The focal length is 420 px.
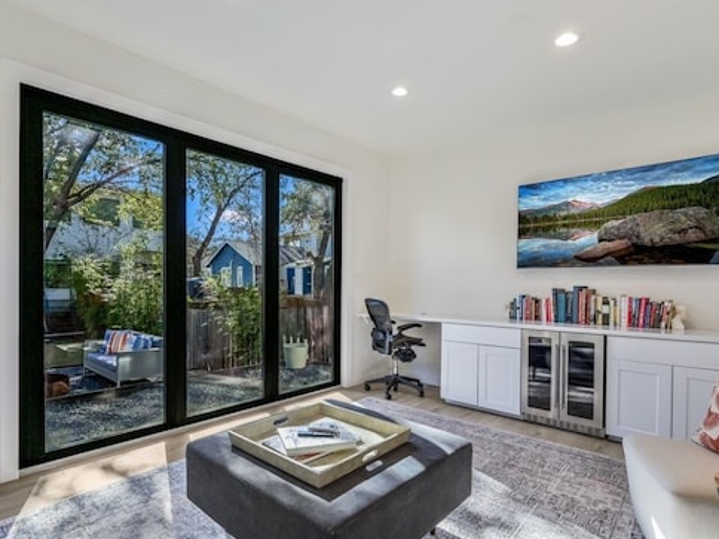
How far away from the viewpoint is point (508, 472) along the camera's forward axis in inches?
105

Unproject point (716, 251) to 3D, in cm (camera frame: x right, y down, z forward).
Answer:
(276, -13, 342)

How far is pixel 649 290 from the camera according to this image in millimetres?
3729

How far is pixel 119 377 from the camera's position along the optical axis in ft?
9.57

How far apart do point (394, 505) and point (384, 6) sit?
2583 mm

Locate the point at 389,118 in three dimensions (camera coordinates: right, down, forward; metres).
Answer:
(0.28, -1.47, 4.14)

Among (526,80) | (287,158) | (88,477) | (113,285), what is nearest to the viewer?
(88,477)

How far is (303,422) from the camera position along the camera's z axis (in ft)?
7.08

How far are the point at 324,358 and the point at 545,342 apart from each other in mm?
2246

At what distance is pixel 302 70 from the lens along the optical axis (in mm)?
3201

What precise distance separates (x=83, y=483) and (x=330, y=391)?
100.0 inches

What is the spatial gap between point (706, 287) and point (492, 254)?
1746mm

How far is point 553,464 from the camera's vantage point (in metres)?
2.81

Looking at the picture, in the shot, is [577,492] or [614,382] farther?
[614,382]

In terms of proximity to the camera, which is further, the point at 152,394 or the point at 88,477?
the point at 152,394

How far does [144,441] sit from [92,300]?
1099 mm

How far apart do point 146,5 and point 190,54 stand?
0.53m

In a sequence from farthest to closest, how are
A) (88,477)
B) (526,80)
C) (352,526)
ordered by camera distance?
1. (526,80)
2. (88,477)
3. (352,526)

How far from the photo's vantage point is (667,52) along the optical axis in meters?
3.01

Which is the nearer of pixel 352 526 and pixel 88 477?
pixel 352 526

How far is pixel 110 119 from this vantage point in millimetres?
2825

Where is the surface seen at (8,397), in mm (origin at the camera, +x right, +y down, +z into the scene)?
(-2086, 758, 2308)

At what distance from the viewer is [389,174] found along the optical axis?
542 centimetres
